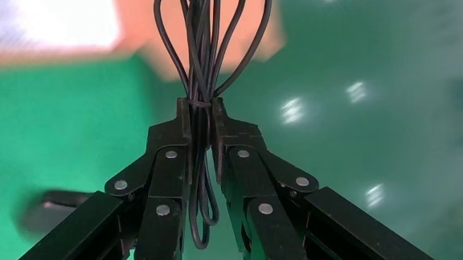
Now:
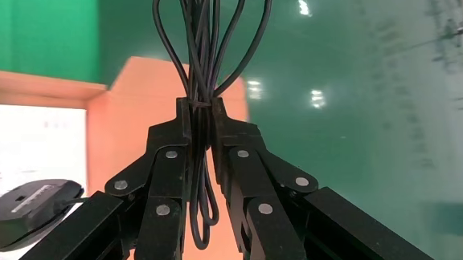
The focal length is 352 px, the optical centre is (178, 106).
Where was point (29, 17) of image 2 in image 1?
out of view
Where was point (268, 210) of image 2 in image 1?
on the gripper
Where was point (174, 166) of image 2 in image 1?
on the gripper
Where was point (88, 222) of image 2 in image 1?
on the gripper
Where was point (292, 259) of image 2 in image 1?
on the gripper
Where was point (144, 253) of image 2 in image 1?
on the gripper
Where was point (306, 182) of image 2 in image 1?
on the gripper
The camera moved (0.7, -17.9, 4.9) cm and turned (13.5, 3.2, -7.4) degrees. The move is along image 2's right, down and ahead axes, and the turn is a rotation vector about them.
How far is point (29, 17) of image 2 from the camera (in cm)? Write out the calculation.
Match in image 1: out of view, so can't triangulate
Estimated depth: about 42.1 cm
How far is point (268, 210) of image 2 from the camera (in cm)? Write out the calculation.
Match in image 1: it moves with the camera, so can't triangulate
Estimated depth: about 8.8 cm
